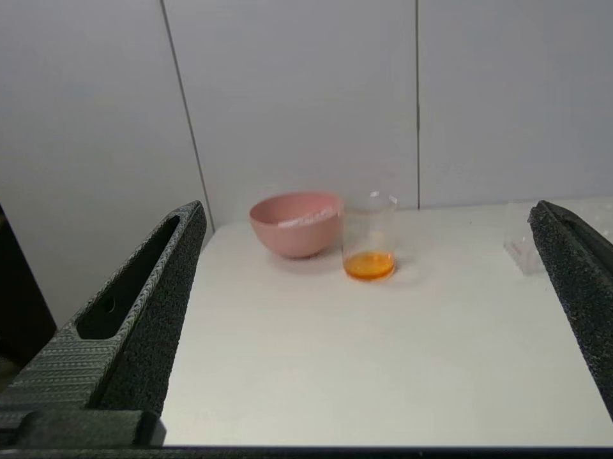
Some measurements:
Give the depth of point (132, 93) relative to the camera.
722 mm.
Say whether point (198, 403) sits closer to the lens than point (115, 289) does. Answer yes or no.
No.
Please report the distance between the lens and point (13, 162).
798 mm.
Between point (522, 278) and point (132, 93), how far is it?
680 mm.
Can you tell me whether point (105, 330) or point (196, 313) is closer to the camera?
Point (105, 330).
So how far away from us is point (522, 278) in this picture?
513 mm.
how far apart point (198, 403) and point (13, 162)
653 mm.
